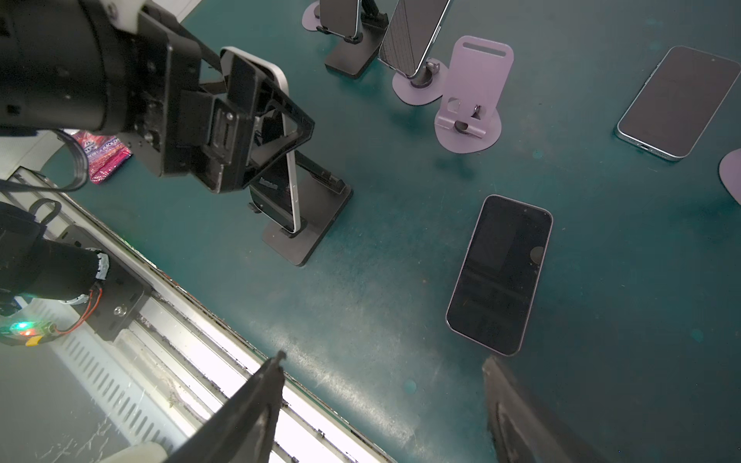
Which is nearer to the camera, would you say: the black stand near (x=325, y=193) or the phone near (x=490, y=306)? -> The phone is closest.
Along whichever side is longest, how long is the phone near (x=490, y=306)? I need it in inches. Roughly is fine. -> About 6in.
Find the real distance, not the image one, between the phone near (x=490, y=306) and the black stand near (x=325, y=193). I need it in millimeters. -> Looks like 227mm.
